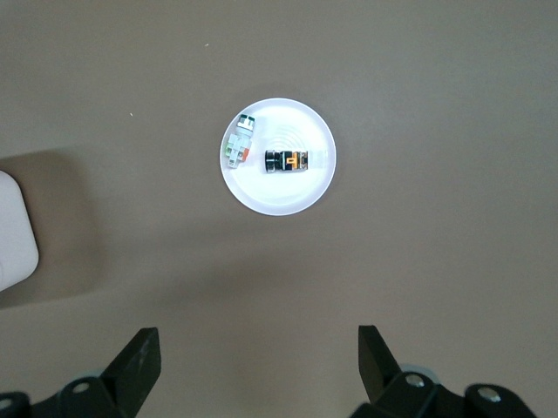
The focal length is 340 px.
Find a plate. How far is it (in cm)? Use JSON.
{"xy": [288, 125], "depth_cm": 54.0}
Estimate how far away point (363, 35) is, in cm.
51.9
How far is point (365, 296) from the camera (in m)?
0.573
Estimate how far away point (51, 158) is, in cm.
56.7
